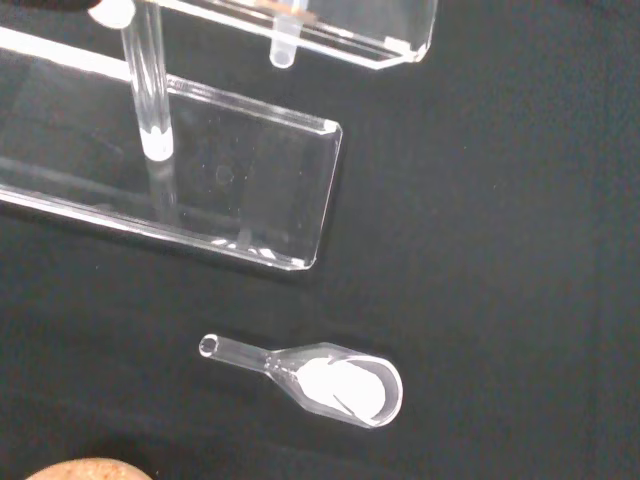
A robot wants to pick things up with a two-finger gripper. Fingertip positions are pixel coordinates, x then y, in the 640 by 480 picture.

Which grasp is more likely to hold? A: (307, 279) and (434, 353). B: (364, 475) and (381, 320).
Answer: B

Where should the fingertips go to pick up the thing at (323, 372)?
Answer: [[277, 327], [405, 411]]

